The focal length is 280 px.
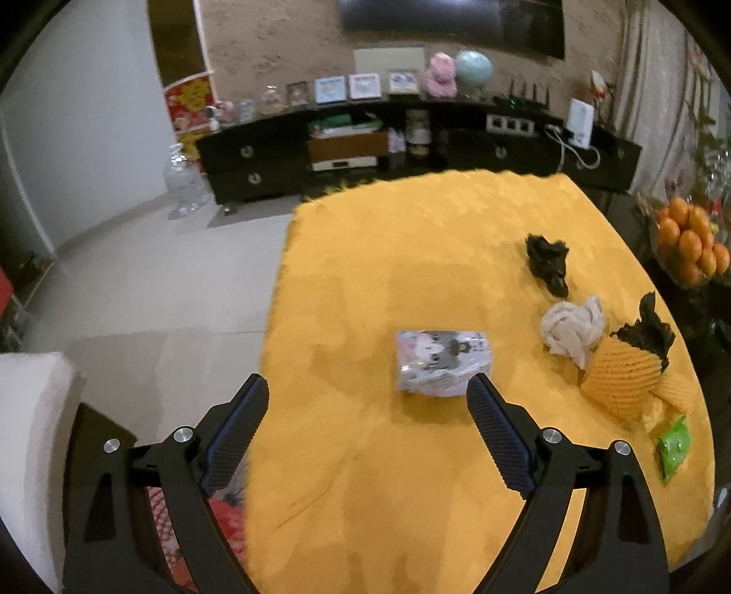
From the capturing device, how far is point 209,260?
1.031 meters

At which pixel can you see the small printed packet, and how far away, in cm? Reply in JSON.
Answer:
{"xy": [442, 361], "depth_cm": 20.2}

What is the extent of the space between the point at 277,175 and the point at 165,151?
104.0 centimetres

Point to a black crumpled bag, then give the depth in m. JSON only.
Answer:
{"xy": [548, 261], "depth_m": 0.261}

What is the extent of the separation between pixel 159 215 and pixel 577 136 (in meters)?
2.478

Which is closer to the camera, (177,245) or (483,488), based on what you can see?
(483,488)

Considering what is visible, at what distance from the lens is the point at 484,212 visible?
1.246ft

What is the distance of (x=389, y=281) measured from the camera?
298mm

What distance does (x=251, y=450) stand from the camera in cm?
18.8

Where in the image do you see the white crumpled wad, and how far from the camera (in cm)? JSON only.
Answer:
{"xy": [574, 328], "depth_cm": 19.1}

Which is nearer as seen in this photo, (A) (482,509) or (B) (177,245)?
(A) (482,509)

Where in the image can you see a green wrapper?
(673, 446)

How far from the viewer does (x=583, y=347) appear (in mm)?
189

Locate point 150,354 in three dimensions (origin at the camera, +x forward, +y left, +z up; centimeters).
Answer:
(73.8, 73.0, -17.2)

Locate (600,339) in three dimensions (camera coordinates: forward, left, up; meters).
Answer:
(0.180, -0.202, -0.031)

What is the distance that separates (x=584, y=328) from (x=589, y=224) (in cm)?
29.5

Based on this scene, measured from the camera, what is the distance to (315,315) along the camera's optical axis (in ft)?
0.904

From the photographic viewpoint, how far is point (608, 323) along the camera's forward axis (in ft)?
0.755

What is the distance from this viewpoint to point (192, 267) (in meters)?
1.017

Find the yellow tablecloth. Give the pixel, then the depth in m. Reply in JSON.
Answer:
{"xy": [411, 238], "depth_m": 0.344}

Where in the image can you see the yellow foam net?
(622, 375)

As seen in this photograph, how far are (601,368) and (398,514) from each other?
0.197 m

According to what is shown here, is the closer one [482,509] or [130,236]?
[482,509]
